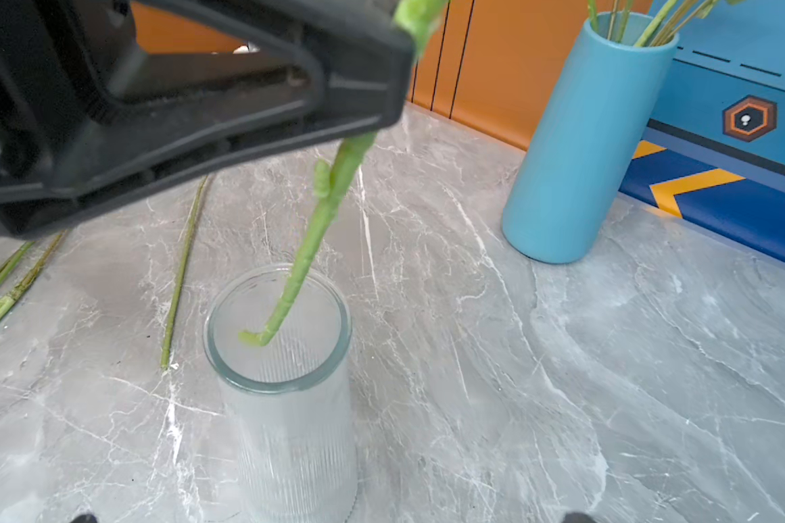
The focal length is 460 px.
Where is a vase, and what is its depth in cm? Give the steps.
Pixel: (587, 135)
Edges: (543, 117), (631, 155)
Span in pixels = √((631 − 543)² + (155 − 117)²) = 96 px
Physical span ≈ 8.2 cm
Depth = focal length × physical span / span in pixels = 460 × 8.2 / 96 = 39.3 cm
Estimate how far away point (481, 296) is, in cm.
47.3
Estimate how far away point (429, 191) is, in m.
0.584
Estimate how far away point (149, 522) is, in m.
0.339
